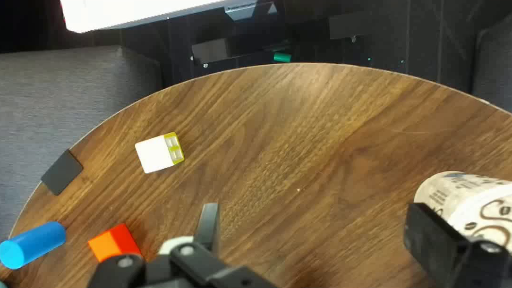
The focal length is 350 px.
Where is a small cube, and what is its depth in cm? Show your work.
Position in the image: (157, 154)
Edges: (139, 159), (180, 146)
Size in pixels = sqrt((180 - 139)^2 + (159 - 146)^2) = 43 px
Actual size ≈ 4.0 cm
Depth = focal length * actual size / size in pixels = 350 * 4.0 / 43 = 32.6 cm
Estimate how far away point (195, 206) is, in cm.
36.2
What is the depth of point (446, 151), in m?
0.307
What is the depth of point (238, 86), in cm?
32.8
